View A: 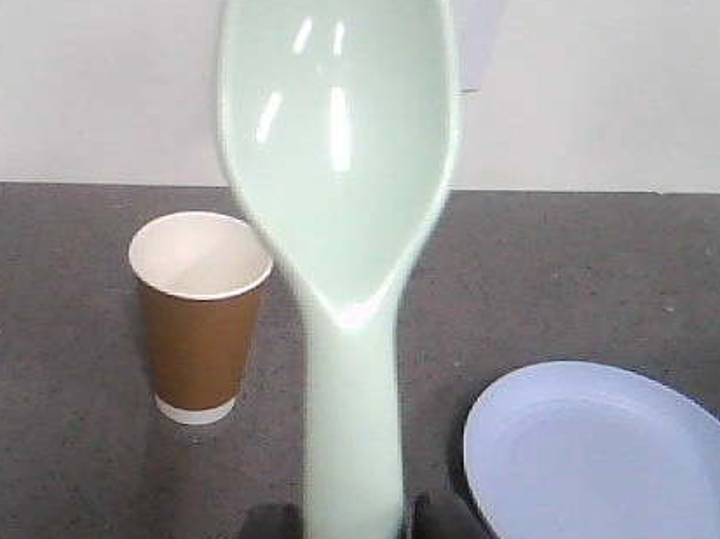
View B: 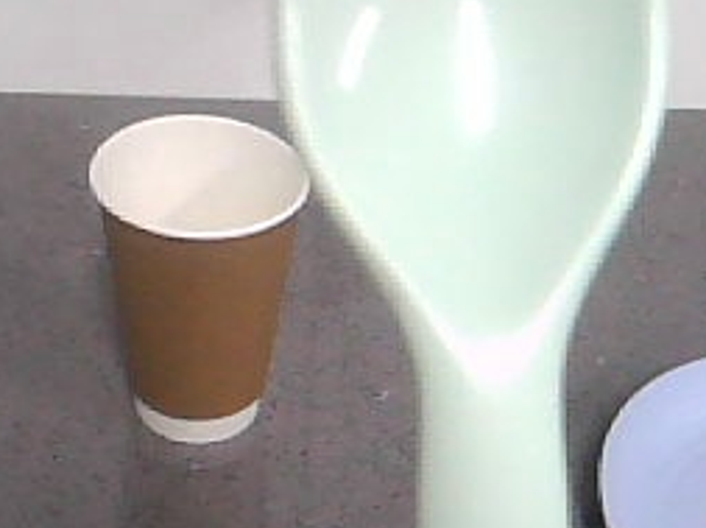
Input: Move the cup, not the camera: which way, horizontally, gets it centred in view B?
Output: Right
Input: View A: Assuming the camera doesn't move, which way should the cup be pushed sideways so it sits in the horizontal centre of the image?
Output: Right
